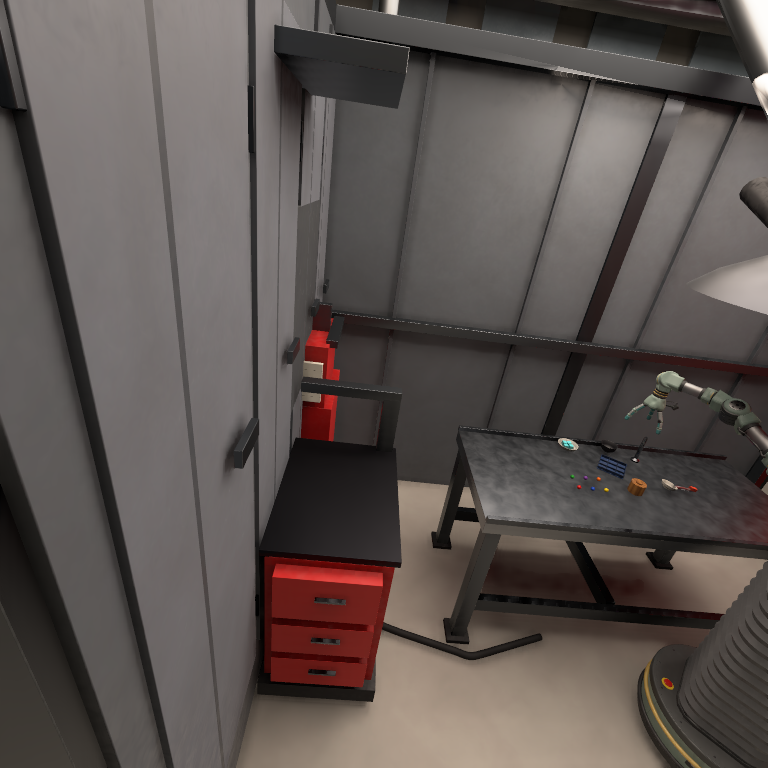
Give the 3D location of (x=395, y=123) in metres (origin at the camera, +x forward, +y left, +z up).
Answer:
(2.107, -0.060, 1.350)

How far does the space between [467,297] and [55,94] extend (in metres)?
2.344

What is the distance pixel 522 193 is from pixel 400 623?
243.0 centimetres

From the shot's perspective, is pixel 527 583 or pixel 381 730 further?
pixel 527 583

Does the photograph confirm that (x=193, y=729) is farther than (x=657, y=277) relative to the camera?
No

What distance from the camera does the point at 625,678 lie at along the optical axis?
2061mm

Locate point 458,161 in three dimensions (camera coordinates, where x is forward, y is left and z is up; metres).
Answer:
(2.187, -0.401, 1.197)

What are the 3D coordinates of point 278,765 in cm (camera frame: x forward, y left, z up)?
(158.6, 41.2, -148.8)

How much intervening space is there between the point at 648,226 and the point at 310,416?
220.8cm

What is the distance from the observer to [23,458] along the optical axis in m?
0.367

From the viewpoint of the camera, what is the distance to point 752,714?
4.983 feet

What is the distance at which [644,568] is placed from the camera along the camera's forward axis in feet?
8.925

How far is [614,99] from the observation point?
2.065 m

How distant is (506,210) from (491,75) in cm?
63.8

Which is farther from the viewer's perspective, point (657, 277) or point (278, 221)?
point (657, 277)

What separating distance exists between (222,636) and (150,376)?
34.20 inches

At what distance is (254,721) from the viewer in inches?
66.90

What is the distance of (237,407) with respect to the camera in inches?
38.07

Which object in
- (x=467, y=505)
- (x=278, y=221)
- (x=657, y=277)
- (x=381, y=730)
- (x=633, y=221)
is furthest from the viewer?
(x=467, y=505)

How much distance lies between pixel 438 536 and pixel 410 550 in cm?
20.1

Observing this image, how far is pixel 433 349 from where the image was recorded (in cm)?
268.1

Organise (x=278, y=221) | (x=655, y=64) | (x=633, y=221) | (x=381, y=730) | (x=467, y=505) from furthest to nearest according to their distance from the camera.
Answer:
(x=467, y=505), (x=633, y=221), (x=655, y=64), (x=381, y=730), (x=278, y=221)

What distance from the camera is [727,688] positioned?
155.4cm
